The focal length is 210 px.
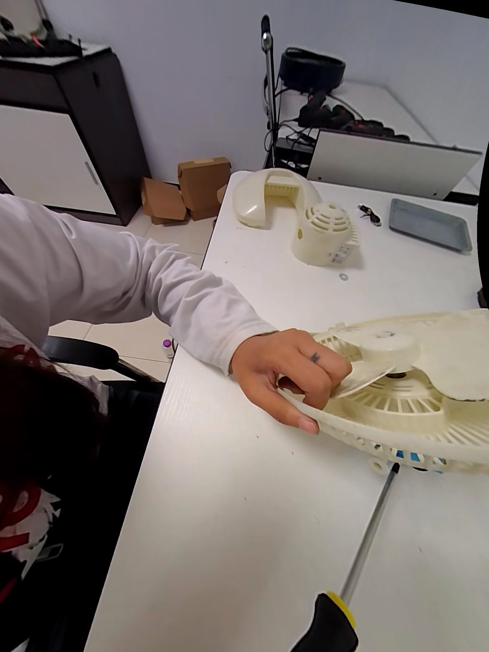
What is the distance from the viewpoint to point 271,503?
0.206 m

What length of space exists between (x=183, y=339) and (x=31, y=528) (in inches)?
9.05

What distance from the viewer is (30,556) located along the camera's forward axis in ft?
0.621

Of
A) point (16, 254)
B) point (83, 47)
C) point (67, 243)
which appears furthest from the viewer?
point (83, 47)

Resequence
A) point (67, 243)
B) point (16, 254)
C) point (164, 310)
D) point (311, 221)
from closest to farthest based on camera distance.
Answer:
point (16, 254) < point (67, 243) < point (164, 310) < point (311, 221)

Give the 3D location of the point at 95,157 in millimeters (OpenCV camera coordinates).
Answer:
(-840, -946, 1156)

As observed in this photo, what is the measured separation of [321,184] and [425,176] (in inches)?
11.18

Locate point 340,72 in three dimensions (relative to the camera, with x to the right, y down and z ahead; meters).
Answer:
(0.395, -1.043, 0.843)

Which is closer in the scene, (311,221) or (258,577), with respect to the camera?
(258,577)

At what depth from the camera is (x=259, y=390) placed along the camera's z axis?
165 millimetres

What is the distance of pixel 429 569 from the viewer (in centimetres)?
18.9

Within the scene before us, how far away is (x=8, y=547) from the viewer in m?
0.182

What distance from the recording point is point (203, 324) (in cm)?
23.2

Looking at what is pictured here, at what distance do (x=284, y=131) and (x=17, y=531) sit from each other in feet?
3.320

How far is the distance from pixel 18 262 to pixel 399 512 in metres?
0.412

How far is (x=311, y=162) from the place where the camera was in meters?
0.533

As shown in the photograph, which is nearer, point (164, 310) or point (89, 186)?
point (164, 310)

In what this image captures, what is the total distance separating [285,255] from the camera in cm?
38.0

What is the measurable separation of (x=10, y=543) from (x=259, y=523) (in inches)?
8.85

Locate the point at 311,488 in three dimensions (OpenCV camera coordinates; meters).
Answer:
(0.067, 0.161, 0.204)

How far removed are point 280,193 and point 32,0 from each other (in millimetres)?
1825

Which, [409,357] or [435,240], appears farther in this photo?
[435,240]

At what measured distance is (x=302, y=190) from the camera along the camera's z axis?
0.422 m
